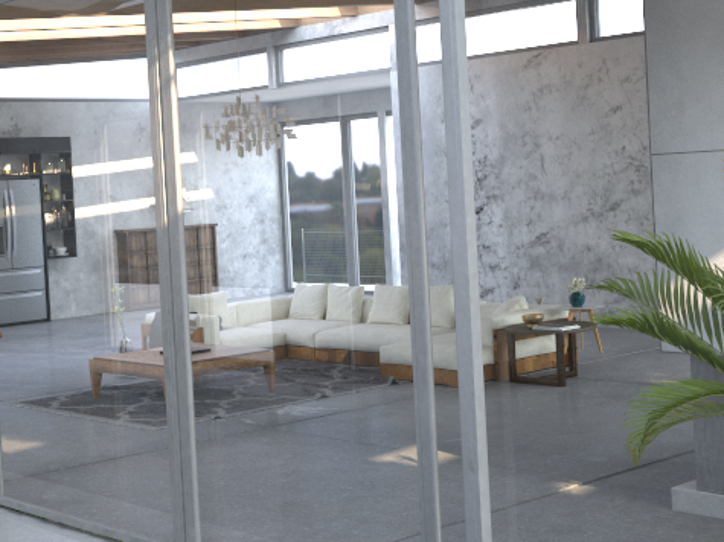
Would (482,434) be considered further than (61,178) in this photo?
No

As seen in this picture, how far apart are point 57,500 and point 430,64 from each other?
344 centimetres

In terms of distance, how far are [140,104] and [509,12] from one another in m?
2.18

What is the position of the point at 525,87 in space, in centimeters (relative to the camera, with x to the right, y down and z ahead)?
(55, -62, 451)

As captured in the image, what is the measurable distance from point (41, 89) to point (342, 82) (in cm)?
229

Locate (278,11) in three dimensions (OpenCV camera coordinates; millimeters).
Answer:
(-332, -1029, 5317)

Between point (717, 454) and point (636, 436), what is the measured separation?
11.7 inches

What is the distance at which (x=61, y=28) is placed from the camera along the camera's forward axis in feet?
21.6

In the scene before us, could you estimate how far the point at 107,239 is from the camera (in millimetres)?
6407

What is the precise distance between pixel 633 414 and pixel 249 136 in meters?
2.07

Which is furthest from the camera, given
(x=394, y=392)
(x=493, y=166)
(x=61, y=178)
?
(x=61, y=178)

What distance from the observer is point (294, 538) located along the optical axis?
18.1 ft

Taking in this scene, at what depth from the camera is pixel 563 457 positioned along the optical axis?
14.8 ft

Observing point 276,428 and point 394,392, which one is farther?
point 276,428

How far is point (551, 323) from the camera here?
4.51 metres

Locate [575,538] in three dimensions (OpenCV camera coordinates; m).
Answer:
(0.71, 0.88, 4.51)

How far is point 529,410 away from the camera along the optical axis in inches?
182

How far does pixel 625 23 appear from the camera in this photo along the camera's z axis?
4.17m

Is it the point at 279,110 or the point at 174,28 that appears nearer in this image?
the point at 279,110

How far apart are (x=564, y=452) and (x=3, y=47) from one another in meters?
3.98

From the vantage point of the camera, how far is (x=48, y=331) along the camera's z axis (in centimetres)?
690

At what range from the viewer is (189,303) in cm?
594

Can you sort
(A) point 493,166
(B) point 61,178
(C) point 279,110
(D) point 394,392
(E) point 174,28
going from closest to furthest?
(A) point 493,166
(D) point 394,392
(C) point 279,110
(E) point 174,28
(B) point 61,178
